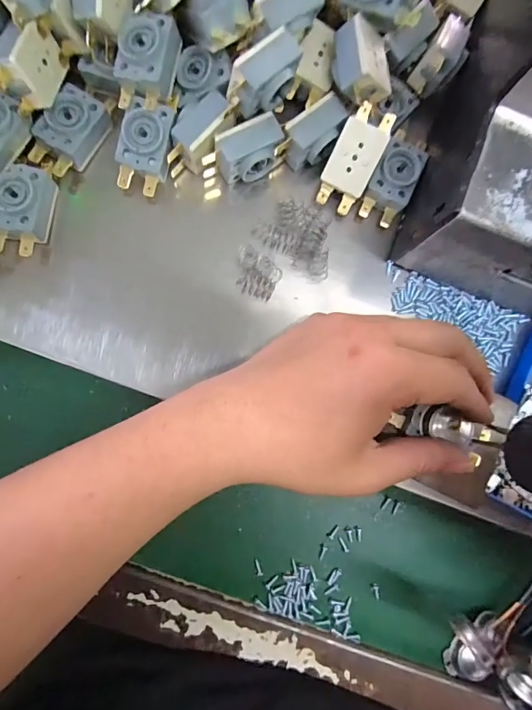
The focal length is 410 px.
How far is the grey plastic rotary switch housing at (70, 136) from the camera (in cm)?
23.2
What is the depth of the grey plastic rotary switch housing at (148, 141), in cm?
23.3
